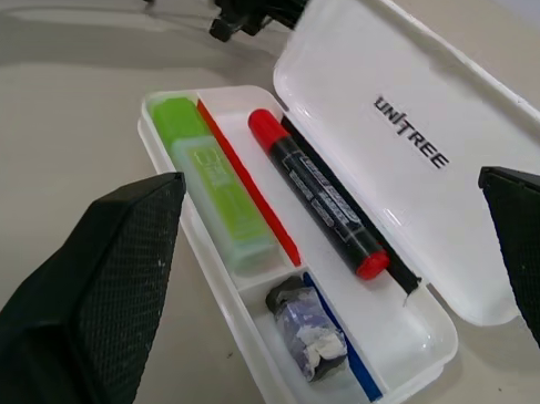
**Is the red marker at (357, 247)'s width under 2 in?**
yes

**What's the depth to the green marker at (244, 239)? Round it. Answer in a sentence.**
Its depth is about 8 in.

